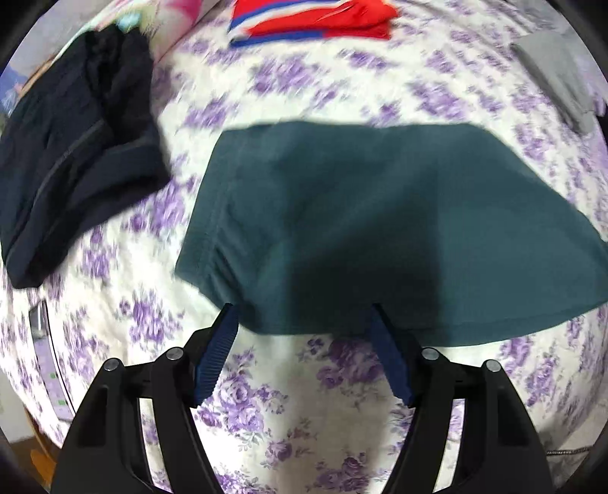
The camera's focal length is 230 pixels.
Input: Where along the depth axis is the teal pants at (380, 227), counting from the camera?
A: 14.6in B: 23.5in C: 5.6in D: 9.1in
Output: C
Input: Find the real distance, not the image one, between the surface at (197, 73) and the surface at (250, 300).
A: 9.6in B: 17.3in
Output: A
Input: From the camera's point of view, which is nearer: the floral bed at (322, 87) or the surface at (374, 265)?
A: the floral bed at (322, 87) B: the surface at (374, 265)
Output: B
Input: For the surface at (282, 367) and the surface at (197, 73), whose distance to the camera is larger?
A: the surface at (197, 73) B: the surface at (282, 367)
Output: A
Input: Between the floral bed at (322, 87) and the teal pants at (380, 227), what's the distance?
A: 58.0in B: 26.4in C: 5.5in D: 12.0in
Output: C
Input: Depth of the surface at (336, 340) from the viewer?
A: 3.3in B: 5.4in
Output: B
